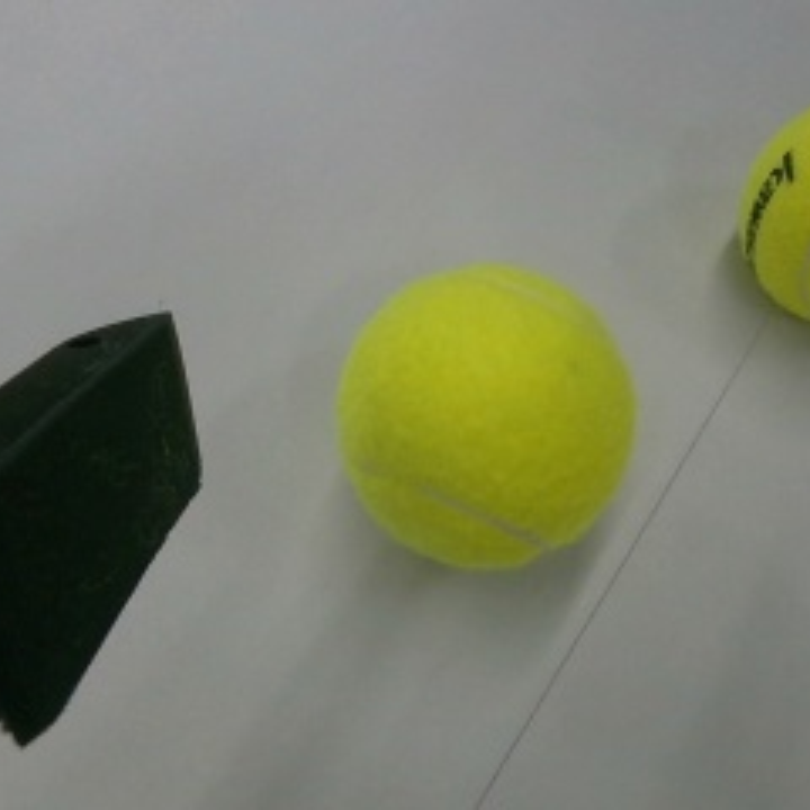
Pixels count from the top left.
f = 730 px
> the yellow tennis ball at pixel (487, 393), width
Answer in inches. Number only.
2.4
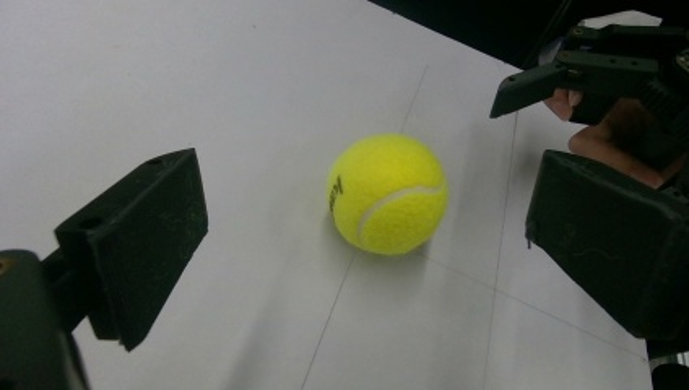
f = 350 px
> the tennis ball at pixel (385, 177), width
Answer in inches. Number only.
2.5
